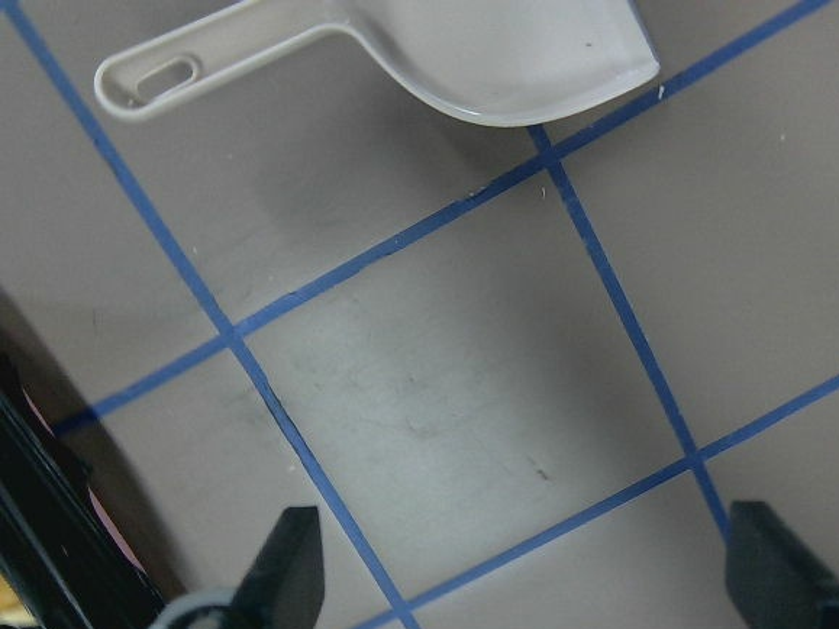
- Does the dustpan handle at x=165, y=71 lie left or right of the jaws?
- The dustpan handle at x=165, y=71? left.
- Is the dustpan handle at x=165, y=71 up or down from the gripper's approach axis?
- Go up.
